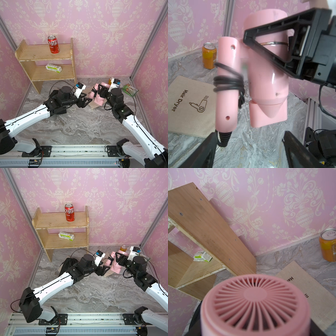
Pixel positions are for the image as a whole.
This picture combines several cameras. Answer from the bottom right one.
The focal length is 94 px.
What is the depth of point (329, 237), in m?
0.316
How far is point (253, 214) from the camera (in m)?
0.482
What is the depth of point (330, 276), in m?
0.344
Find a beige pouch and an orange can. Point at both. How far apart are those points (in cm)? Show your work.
Beige pouch: at (315, 298), depth ≈ 32.8 cm
Orange can: at (331, 245), depth ≈ 31.3 cm
Gap across the image ≈ 17.9 cm
Depth gap = 32.8 − 31.3 = 1.5 cm
Distance = √(gap across the image² + depth gap²) = √(17.9² + 1.5²) = 18.0 cm
